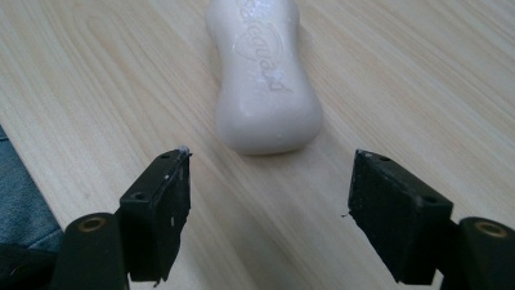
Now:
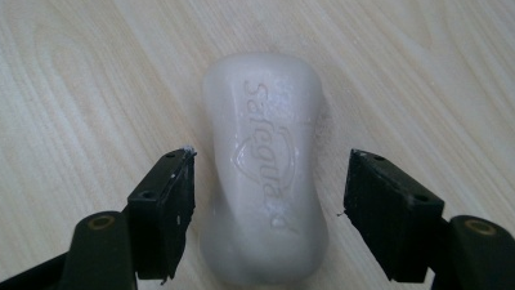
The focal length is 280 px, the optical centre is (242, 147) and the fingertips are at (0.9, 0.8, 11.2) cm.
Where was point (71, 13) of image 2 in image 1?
out of view
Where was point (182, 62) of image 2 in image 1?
[186, 16]
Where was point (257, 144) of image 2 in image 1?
[251, 37]
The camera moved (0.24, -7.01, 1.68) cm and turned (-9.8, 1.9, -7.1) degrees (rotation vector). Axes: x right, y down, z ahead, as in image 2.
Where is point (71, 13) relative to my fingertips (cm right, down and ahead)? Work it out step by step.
Match in image 1: out of view, so can't triangulate
Estimated depth ≈ 13.4 cm
Right of the camera = (x - centre x) × depth / focal length = (71 - 242) × 13.4 / 280 = -8.2 cm
Down from the camera = (y - centre y) × depth / focal length = (13 - 147) × 13.4 / 280 = -6.4 cm
Offset = (right, down, depth) - fingertips = (-8.2, -6.4, 13.4) - (0.9, 0.8, 11.2) = (-9.1, -7.2, 2.2) cm
If I closed now, would that point be between the fingertips? no
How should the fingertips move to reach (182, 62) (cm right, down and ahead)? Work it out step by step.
Match in image 1: (186, 16)
Lens distortion: small
Without the rotation = (186, 16) rotated by (9.8, -1.9, 7.1) degrees = (192, -57)
Disparity in y = -57 - 62 = -119 px
Pixels from centre = -57 - 147 = -204 px
Depth = (focal length × move down - pixels from centre × move ahead) / disparity = (280 × (-7.01) - (-204) × 1.68) / (-119) = (-1962.8 - (-342.72)) / (-119) = -1620.08 / (-119) = 13.6 cm
Right of the camera = (x - centre x) × depth / focal length = (182 - 242) × 13.6 / 280 = -2.9 cm
Down from the camera = (y - centre y) × depth / focal length = (62 - 147) × 13.6 / 280 = -4.1 cm
Offset = (right, down, depth) - fingertips = (-2.9, -4.1, 13.6) - (0.9, 0.8, 11.2) = (-3.8, -4.9, 2.4) cm
If I closed now, would that point be between the fingertips? no
